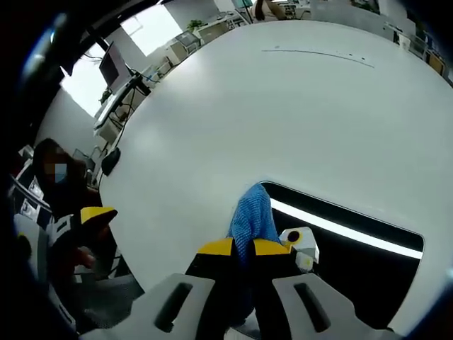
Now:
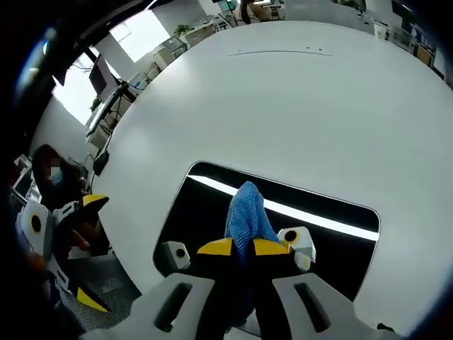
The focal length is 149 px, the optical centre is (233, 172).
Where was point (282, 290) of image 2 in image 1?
on the gripper
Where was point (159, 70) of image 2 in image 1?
[171, 65]
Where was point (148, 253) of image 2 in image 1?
hidden
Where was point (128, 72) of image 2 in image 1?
[139, 65]
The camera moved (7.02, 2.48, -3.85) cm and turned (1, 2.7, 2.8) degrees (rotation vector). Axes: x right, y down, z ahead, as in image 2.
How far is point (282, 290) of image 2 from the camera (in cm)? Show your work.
Match in image 1: it moves with the camera, so can't triangulate
Estimated depth ≈ 4.9 cm
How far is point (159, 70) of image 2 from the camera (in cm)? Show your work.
Match in image 1: (171, 65)
Lens distortion: too large to triangulate
Estimated depth ≈ 315.0 cm
